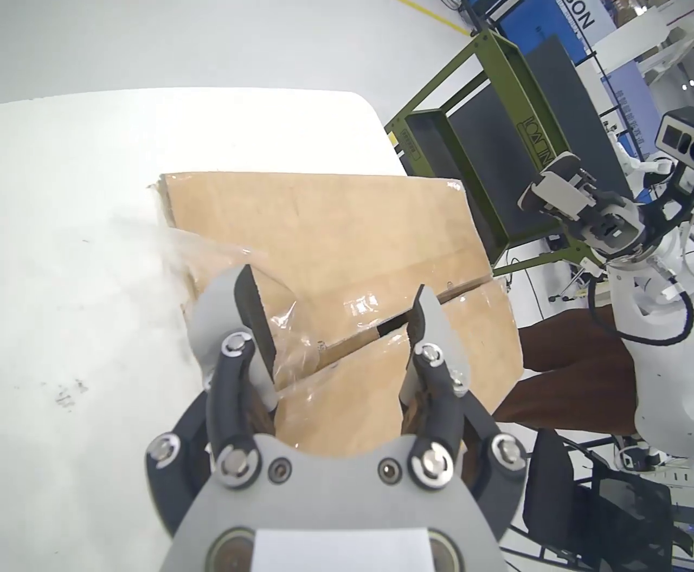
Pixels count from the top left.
Prompt: The point at 487,216 is how far from the camera?
Response: About 113.9 cm

Prompt: I need to know: is the point at 126,223 over 20 cm from the camera?
Response: Yes

Prompt: camera to the point at 522,27 distance pls
Response: About 380.2 cm

Prompt: Which is the closer of the two, the point at 461,10 or the point at 594,485?
Response: The point at 594,485

